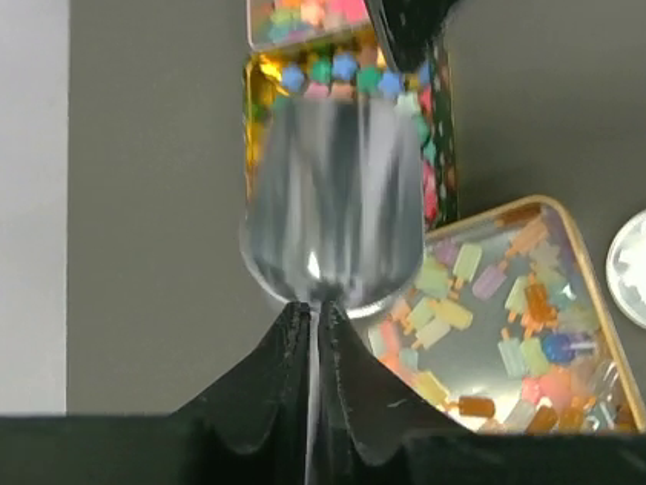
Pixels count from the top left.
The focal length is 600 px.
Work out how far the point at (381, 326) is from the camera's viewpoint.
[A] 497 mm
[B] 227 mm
A
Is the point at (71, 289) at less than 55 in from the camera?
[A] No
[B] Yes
B
